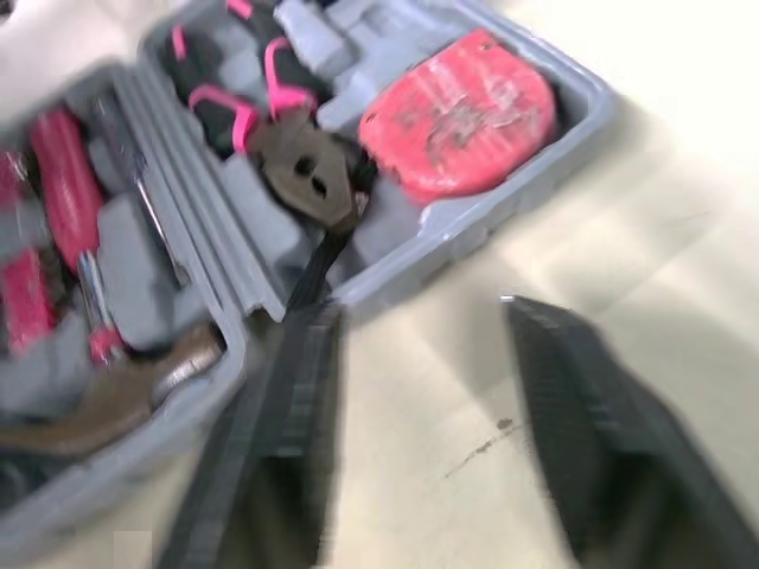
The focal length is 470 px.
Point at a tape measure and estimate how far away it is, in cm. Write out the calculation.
Position in the image: (457, 113)
Endpoints: (394, 176), (529, 65)
Size in pixels = √((529 − 394)² + (176 − 65)²) = 175 px
Real size ≈ 5.4 cm
Depth = focal length × real size ÷ size in pixels = 470 × 5.4 ÷ 175 = 14.5 cm
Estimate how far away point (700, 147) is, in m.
0.13
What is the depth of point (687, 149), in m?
0.13
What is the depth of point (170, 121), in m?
0.19
